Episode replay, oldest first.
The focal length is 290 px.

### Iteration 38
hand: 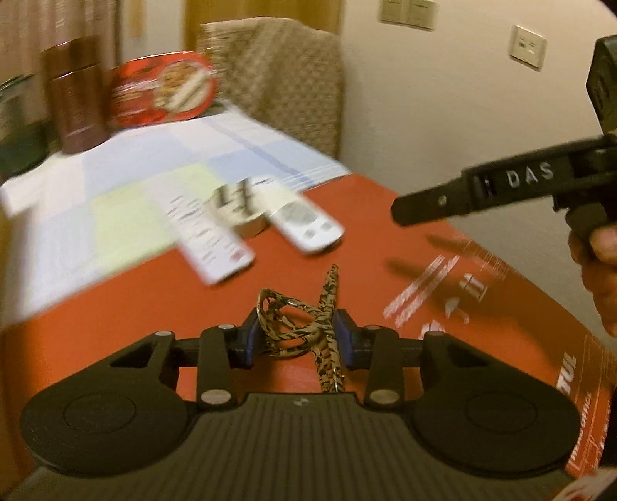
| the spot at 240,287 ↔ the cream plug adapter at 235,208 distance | 7.1cm. |
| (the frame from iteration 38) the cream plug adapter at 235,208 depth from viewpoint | 23.3cm. |
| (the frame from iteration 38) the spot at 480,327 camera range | 18.0cm. |

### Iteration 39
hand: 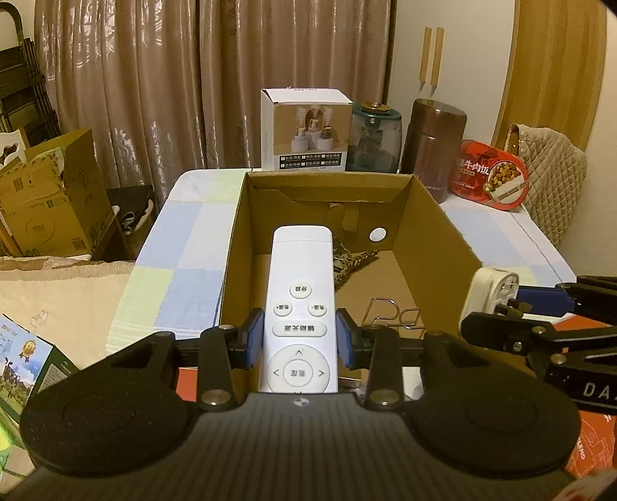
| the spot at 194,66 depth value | 107.0cm. |
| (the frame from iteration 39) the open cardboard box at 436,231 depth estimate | 29.4cm. |
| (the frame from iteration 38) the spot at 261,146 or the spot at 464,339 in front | The spot at 464,339. |
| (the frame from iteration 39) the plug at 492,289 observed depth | 13.2cm. |
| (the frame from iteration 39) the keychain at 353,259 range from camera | 38.5cm. |
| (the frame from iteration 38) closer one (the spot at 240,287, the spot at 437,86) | The spot at 240,287. |
